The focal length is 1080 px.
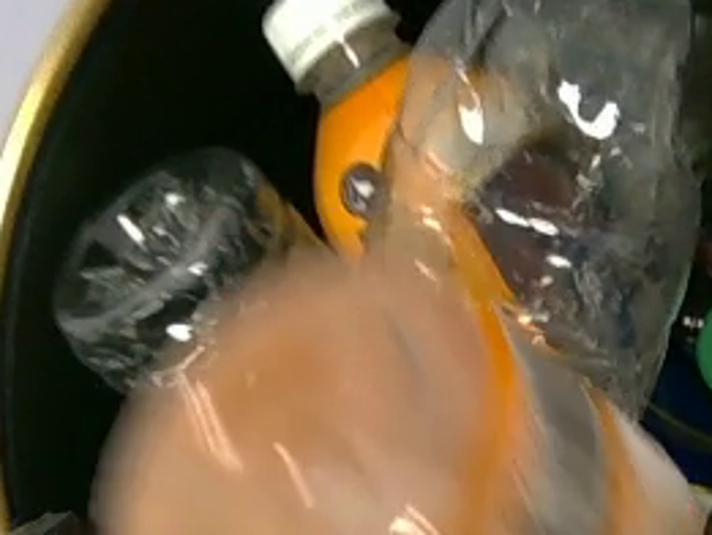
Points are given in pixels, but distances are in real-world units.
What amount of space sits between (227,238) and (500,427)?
136mm

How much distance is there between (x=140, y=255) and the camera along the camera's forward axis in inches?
10.56

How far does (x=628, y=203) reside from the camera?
184mm

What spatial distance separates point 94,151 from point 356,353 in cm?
15.7

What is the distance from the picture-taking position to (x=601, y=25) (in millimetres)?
178

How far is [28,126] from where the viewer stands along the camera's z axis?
0.887ft

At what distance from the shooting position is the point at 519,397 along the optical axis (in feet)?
0.462

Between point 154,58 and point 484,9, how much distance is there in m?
0.115

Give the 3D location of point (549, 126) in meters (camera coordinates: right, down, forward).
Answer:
(0.032, -0.023, 0.182)

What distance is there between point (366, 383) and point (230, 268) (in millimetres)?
125

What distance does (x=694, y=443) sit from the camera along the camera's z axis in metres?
0.252

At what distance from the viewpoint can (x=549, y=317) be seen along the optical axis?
186mm

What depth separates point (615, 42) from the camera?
17.8 cm

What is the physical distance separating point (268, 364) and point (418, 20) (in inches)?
6.48

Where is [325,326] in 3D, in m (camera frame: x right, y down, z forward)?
(-0.004, 0.008, 0.146)

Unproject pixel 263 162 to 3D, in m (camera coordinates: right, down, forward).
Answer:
(-0.025, -0.028, 0.306)

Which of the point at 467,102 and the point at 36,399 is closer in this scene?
the point at 467,102

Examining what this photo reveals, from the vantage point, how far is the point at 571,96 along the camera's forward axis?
0.592ft

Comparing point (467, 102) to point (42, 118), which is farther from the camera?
point (42, 118)

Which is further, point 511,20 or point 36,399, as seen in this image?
point 36,399

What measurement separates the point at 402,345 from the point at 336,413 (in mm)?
13
